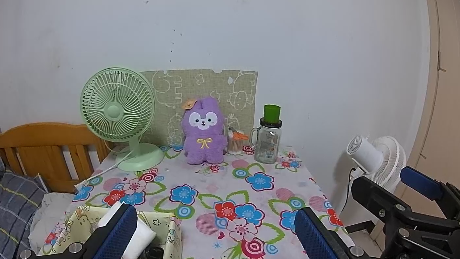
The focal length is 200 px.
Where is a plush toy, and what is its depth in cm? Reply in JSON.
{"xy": [204, 132], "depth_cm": 62.9}
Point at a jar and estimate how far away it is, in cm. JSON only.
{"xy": [268, 137], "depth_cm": 61.8}
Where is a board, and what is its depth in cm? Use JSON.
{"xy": [202, 91], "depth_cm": 68.9}
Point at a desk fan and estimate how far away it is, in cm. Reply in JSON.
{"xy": [121, 117], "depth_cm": 48.2}
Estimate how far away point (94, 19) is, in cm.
53.0
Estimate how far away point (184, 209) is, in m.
0.466
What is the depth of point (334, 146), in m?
0.801
